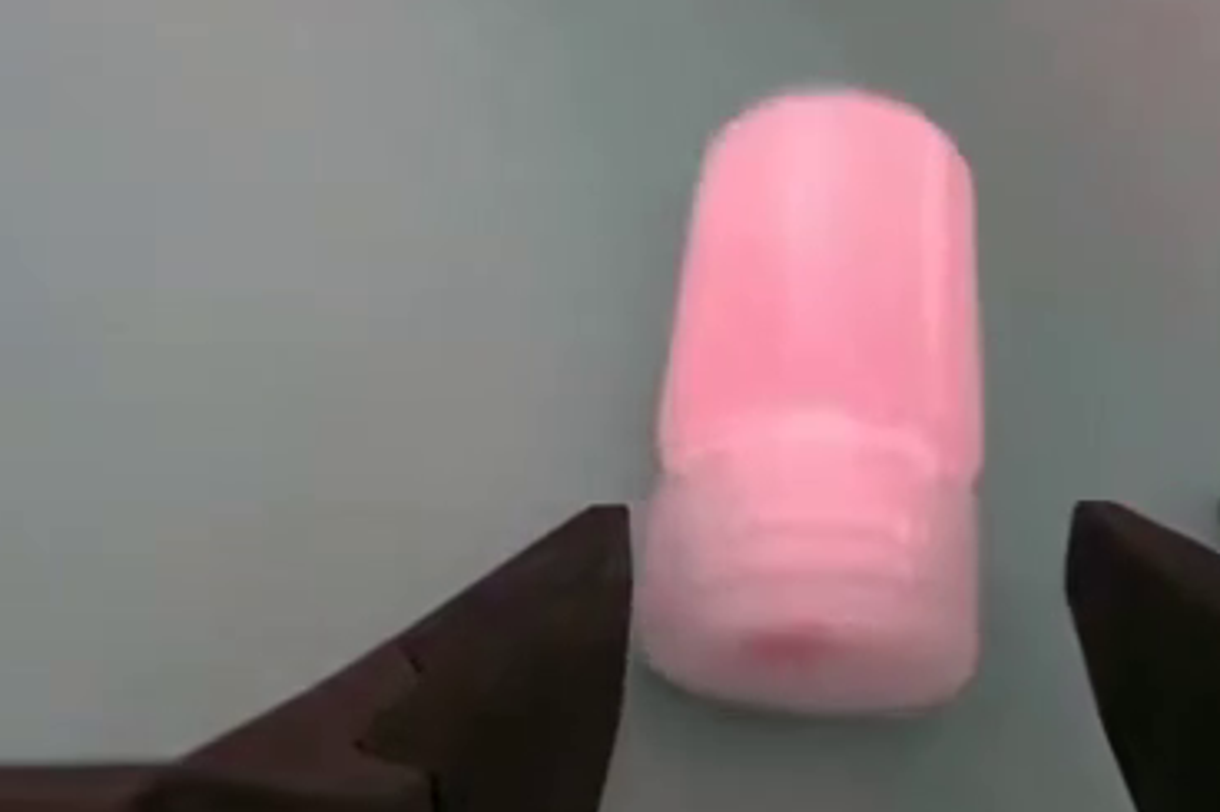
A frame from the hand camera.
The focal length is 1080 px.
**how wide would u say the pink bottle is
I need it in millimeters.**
34

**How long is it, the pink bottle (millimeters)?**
70

